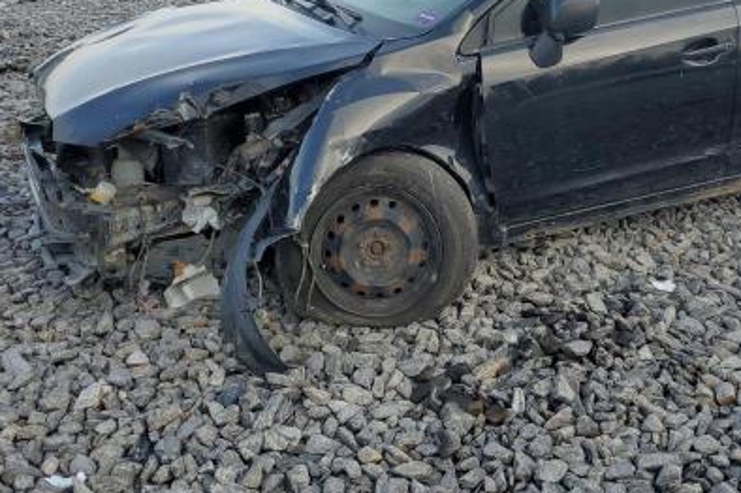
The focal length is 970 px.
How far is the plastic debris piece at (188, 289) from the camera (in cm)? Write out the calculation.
Endpoints: (164, 292), (219, 292)
True size ~ 21.2 cm
Size in the image = 219 - 164 = 55 px
Distance from the camera = focal length * true size / size in the image = 970 * 21.2 / 55 = 373.9 cm
